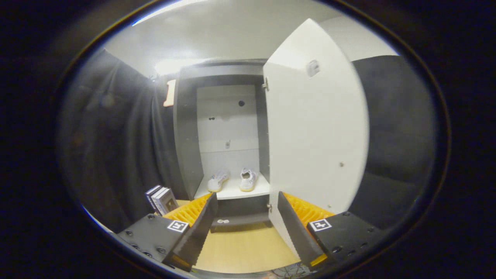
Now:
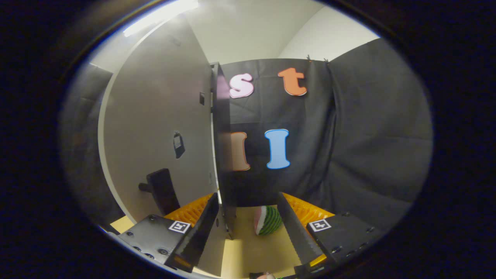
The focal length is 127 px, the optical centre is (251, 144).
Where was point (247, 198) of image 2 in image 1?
hidden
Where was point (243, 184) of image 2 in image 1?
hidden
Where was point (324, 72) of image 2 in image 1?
hidden
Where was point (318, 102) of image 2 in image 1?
hidden
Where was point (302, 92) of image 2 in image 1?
hidden
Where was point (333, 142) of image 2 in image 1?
hidden
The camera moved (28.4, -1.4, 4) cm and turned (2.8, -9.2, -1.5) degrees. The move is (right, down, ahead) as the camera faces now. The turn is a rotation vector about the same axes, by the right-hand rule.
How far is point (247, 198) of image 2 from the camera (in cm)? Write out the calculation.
Same point in image 1: hidden, so can't triangulate
Depth ≈ 91.1 cm
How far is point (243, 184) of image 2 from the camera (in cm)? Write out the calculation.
Same point in image 1: hidden, so can't triangulate
Depth ≈ 90.1 cm
